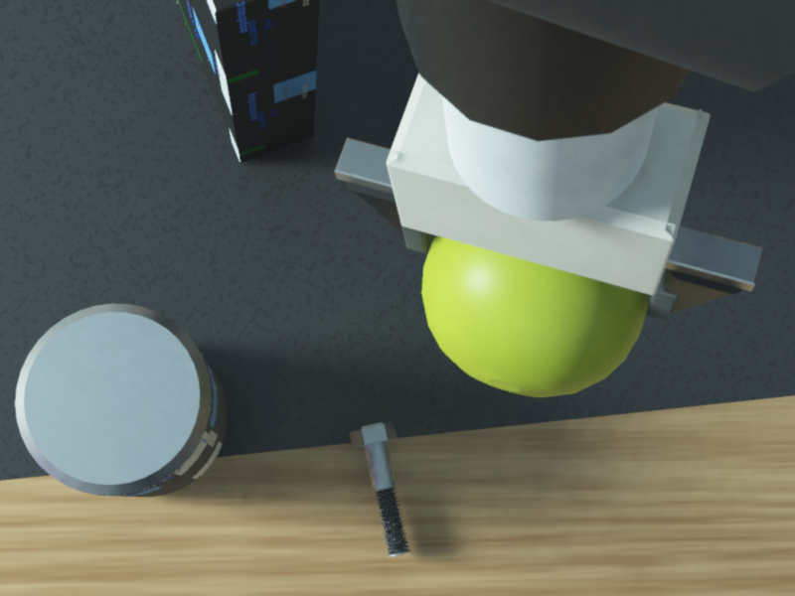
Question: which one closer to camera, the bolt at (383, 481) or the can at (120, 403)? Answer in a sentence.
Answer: The can is closer.

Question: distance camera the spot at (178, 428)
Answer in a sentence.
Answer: Its depth is about 43.2 cm.

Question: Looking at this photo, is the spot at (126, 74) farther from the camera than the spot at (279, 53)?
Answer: Yes.

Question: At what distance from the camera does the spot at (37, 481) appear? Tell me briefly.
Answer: 53.1 cm or so.

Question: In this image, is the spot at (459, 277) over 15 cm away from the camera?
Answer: Yes.

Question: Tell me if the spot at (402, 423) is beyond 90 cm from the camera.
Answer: No.

